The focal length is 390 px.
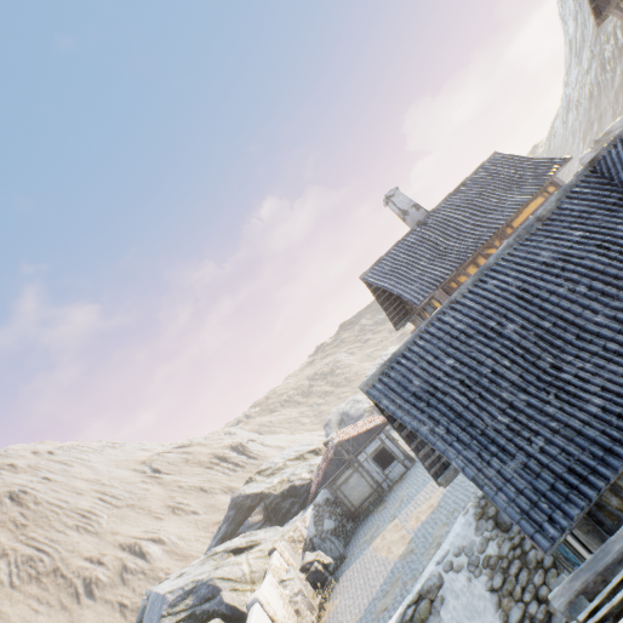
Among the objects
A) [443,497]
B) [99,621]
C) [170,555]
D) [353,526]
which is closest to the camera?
[443,497]

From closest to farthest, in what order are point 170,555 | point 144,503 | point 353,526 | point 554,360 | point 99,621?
point 554,360, point 353,526, point 99,621, point 170,555, point 144,503

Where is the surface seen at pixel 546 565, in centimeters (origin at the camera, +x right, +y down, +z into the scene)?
(479, 518, 885)

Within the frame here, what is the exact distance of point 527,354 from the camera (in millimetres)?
7511

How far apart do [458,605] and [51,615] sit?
54551 millimetres

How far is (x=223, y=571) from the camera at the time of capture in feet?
72.8

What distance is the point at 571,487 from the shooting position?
230 inches

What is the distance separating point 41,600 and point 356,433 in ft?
149

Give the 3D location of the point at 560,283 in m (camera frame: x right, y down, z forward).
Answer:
(4.87, -0.61, 8.03)

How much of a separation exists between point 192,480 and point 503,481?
68386mm

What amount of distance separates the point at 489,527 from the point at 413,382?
370 centimetres

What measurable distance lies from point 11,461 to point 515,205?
9686 centimetres

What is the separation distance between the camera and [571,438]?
6.20 m

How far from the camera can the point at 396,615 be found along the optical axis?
26.9ft

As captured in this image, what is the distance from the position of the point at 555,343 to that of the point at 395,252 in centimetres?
1278

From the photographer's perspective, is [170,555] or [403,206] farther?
[170,555]

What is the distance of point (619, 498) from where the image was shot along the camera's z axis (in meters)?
6.11

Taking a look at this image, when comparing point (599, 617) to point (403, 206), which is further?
point (403, 206)

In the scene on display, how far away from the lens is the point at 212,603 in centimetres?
2089

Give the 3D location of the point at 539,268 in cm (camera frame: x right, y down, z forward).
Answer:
(471, -95, 842)

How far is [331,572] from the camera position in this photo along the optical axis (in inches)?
908

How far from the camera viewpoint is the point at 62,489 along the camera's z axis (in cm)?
6509

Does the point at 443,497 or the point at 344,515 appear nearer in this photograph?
the point at 443,497
